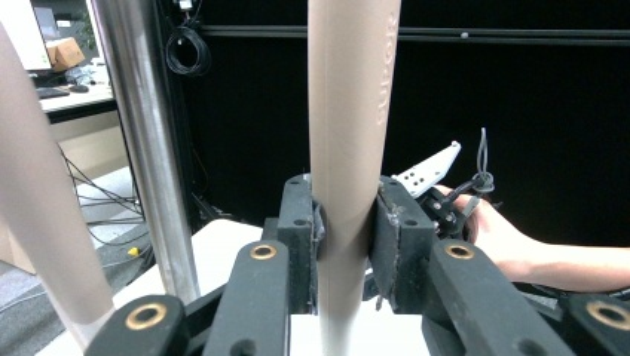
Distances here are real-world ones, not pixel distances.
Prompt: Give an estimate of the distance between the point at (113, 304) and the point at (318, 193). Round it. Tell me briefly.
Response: Best guess: 0.10 m.

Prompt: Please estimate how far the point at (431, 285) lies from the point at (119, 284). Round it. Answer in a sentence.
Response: I'd say 1.65 m.

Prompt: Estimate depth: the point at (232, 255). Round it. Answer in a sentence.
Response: I'd estimate 0.59 m.

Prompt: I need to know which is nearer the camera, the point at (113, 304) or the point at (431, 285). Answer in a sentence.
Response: That's the point at (431, 285).

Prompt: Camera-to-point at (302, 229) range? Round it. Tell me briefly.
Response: Around 0.08 m.

